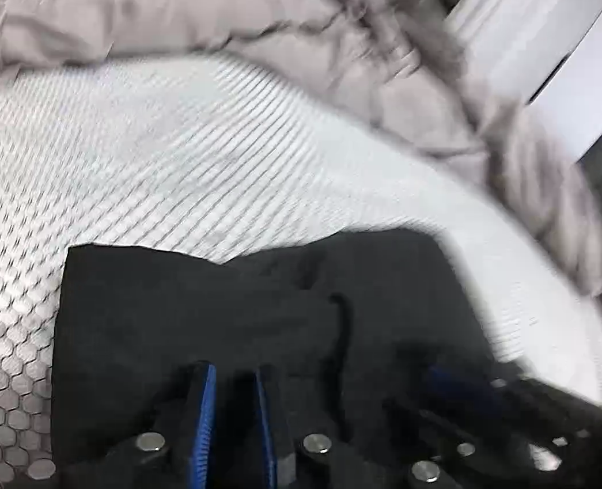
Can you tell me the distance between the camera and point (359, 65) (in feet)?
1.749

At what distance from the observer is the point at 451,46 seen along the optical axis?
634 mm

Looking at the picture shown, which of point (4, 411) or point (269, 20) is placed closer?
point (4, 411)

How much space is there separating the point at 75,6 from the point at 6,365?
0.369 m

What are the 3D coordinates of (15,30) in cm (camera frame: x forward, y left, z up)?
(22.0, 26.6, 23.3)

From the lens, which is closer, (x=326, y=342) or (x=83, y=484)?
(x=83, y=484)

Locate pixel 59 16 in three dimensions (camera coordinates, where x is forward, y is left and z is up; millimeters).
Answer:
(251, 235, 257)

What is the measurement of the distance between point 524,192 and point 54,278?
0.848 m

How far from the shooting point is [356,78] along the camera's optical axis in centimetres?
53.0

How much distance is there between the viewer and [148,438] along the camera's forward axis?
6.8 cm

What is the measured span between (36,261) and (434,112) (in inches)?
26.13

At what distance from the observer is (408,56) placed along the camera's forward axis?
601mm

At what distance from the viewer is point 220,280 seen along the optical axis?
162 mm

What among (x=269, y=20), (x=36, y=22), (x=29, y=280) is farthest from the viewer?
(x=269, y=20)

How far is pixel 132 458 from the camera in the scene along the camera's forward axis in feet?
0.197

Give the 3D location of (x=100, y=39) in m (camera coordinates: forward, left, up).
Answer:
(0.301, 0.207, 0.240)

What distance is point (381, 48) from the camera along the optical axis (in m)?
0.570

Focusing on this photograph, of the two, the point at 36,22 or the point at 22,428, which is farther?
the point at 36,22

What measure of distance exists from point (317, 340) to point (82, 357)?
0.103 m

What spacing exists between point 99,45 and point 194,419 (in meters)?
0.400

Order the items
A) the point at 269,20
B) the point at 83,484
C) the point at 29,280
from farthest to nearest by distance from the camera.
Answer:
the point at 269,20 → the point at 29,280 → the point at 83,484

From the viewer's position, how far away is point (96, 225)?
0.650ft

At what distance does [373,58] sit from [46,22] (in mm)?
496
